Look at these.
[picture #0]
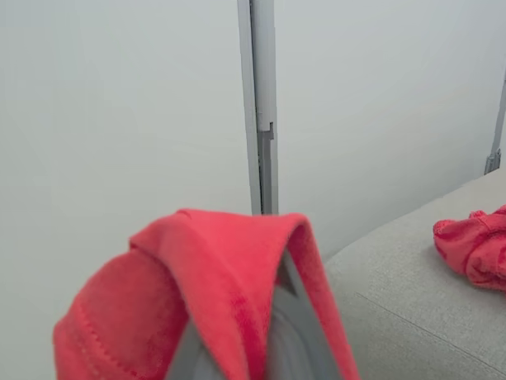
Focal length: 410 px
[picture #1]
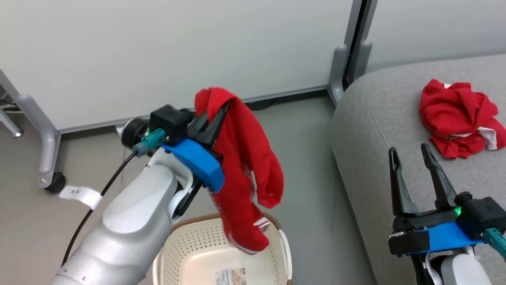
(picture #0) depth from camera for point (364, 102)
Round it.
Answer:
0.95 metres
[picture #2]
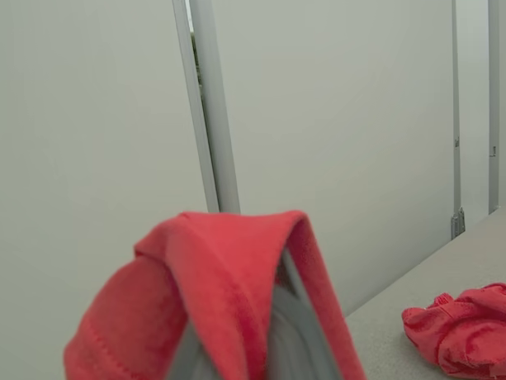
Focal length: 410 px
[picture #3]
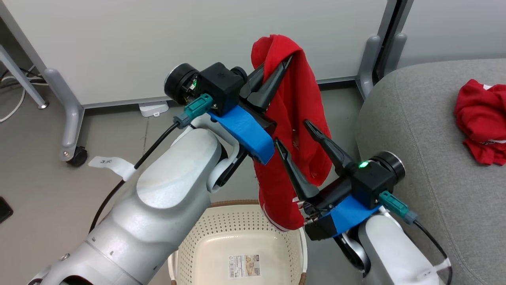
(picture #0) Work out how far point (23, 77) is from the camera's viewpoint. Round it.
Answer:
0.51 metres
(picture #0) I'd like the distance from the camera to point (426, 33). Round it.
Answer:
1.04 metres
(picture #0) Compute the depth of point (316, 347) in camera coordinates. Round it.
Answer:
0.07 metres
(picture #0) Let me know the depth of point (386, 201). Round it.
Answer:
1.13 metres
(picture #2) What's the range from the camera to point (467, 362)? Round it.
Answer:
0.44 metres
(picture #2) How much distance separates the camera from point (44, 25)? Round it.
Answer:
0.54 metres
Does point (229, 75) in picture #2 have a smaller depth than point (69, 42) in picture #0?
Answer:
No
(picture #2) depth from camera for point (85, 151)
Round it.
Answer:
0.60 metres
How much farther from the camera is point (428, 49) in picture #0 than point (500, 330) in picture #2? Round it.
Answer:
0.61 metres
